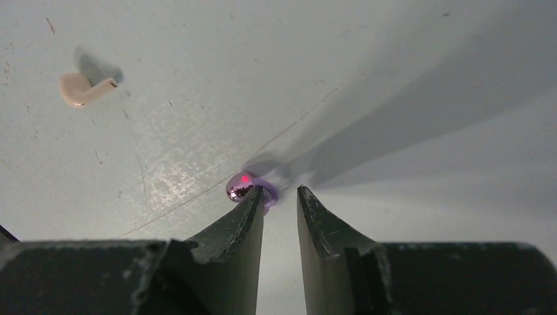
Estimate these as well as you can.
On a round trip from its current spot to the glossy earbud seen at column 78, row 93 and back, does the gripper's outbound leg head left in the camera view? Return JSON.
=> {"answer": "yes"}
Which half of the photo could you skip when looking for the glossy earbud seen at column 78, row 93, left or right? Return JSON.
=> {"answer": "right"}
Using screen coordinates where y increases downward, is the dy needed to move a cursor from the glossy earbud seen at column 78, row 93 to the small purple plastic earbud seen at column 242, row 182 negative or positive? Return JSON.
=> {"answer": "positive"}
